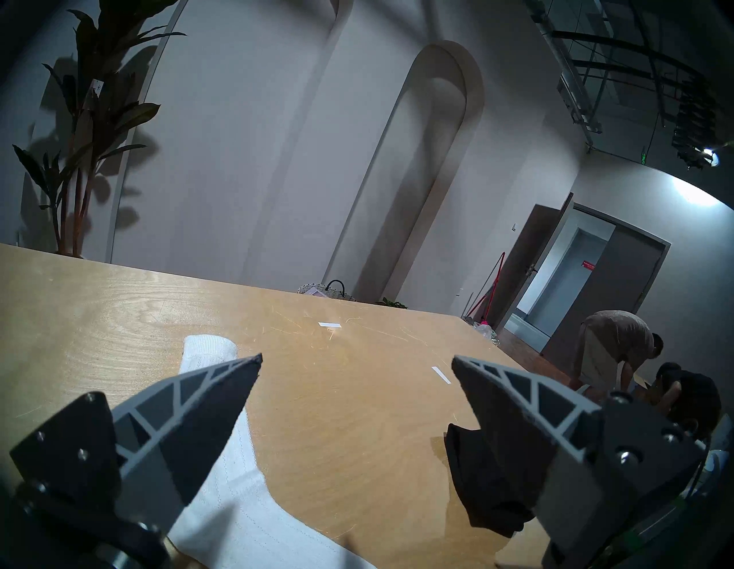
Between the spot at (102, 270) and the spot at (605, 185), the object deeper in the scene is the spot at (605, 185).
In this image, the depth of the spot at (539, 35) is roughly 196cm.
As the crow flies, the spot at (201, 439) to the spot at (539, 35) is 340cm.
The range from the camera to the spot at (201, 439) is 7cm.
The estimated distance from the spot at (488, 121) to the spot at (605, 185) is 274cm.
